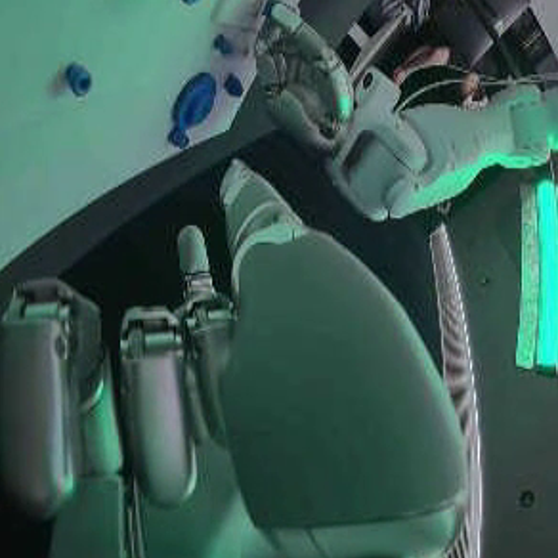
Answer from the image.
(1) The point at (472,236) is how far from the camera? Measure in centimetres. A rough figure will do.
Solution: 225 centimetres.
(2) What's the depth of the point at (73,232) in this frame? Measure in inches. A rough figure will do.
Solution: 9 inches.
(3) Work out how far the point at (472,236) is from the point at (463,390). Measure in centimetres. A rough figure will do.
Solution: 143 centimetres.
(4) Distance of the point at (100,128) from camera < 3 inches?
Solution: No.
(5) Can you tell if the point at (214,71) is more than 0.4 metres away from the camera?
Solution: No.
